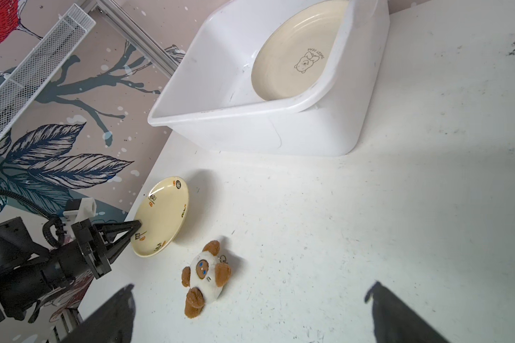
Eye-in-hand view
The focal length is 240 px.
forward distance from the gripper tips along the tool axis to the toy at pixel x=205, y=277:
180 millimetres
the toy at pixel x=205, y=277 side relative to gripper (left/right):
left
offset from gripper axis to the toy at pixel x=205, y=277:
68 millimetres left, 211 millimetres down
